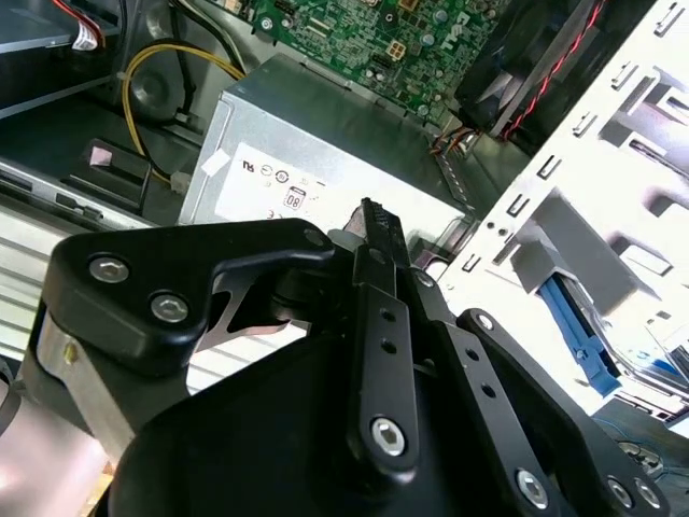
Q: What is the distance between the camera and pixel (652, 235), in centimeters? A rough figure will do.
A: 39 centimeters.
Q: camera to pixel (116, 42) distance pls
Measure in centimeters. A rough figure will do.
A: 30 centimeters.
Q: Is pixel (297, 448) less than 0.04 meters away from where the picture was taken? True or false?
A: False.
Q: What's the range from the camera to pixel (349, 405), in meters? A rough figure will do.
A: 0.07 meters.
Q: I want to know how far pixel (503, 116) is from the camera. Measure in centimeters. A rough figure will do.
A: 19 centimeters.
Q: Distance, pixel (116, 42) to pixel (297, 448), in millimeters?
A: 341 millimeters.
